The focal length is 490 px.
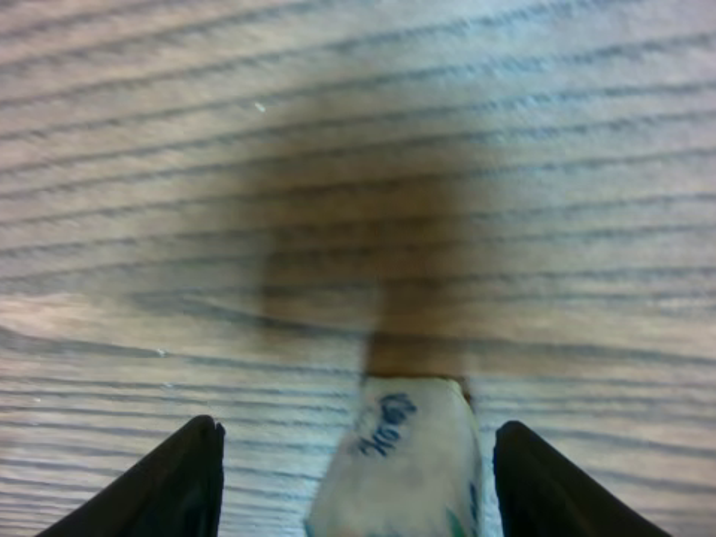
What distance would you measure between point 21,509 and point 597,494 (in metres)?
0.15

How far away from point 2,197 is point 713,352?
17.1 cm

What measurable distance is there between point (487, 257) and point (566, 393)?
0.124ft

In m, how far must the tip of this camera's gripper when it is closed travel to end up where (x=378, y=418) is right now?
0.01

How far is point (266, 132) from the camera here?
0.355ft

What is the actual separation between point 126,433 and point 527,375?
103 millimetres

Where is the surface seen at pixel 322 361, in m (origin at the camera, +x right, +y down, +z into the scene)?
(-0.008, 0.023, 0.118)

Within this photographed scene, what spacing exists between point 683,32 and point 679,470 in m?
0.10

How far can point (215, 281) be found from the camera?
117 mm

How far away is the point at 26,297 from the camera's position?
0.12m

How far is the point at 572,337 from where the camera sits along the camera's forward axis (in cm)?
10.9

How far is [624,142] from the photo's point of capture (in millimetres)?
100

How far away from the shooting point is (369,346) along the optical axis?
4.54 inches

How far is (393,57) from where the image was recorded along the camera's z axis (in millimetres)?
102

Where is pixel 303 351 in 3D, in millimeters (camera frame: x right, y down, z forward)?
(-13, 20, 118)

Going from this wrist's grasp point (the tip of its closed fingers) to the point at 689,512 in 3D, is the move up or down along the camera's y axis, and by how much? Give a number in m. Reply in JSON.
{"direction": "down", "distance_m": 0.025}

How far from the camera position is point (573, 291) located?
10.7 centimetres

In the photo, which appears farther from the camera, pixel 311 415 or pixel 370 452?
pixel 311 415

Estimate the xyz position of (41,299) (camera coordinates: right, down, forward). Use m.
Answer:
(-0.080, 0.008, 0.123)

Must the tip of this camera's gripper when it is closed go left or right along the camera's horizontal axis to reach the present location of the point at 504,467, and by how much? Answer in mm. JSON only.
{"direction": "right", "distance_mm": 25}

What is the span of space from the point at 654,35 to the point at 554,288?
0.182 feet

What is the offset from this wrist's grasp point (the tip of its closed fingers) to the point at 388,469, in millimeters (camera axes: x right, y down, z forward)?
(4, 4, -4)

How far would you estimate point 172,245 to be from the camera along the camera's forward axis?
0.12 meters

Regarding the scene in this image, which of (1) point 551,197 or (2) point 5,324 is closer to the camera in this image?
(1) point 551,197
